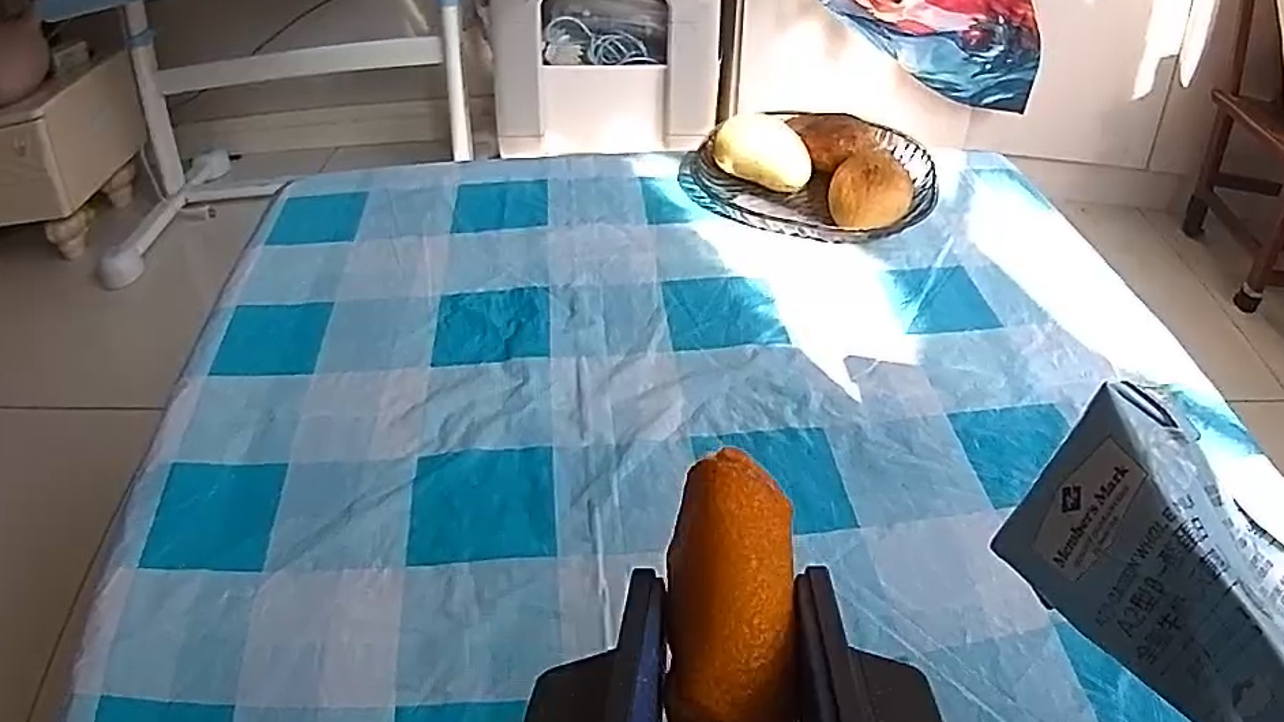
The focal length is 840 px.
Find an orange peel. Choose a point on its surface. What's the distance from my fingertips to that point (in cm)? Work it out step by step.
Where the fingertips would meet: pixel (716, 603), depth ≈ 13.1 cm
Orange peel: pixel (732, 643), depth ≈ 10.2 cm
Ahead = object depth − fingertip depth = 10.2 − 13.1 = -2.9 cm
Right of the fingertips ≈ 0.2 cm
Down from the fingertips ≈ -0.2 cm
Total distance = √(ahead² + right² + down²) = √((-2.9)² + 0.2² + (-0.2)²) = 2.9 cm
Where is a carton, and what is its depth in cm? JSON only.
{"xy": [1215, 601], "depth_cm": 12.4}
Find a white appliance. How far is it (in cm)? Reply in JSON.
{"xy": [605, 26], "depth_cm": 120.0}
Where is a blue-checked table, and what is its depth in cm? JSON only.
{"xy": [476, 368], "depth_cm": 35.5}
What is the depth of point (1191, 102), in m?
1.304
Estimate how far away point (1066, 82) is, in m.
1.281
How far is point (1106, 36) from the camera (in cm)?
122.5
